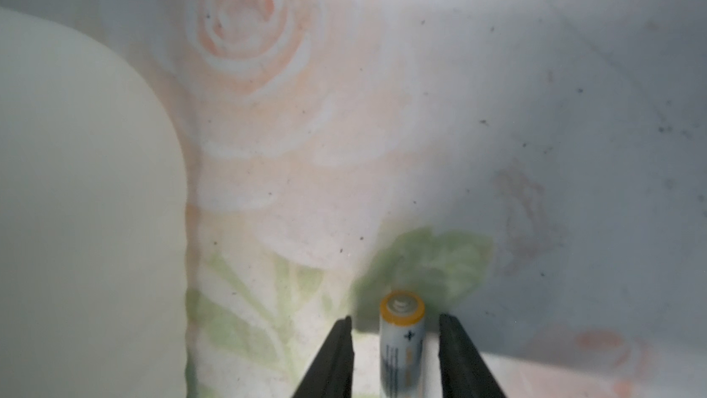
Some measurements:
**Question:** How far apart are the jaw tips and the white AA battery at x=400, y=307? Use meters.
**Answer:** 0.011 m

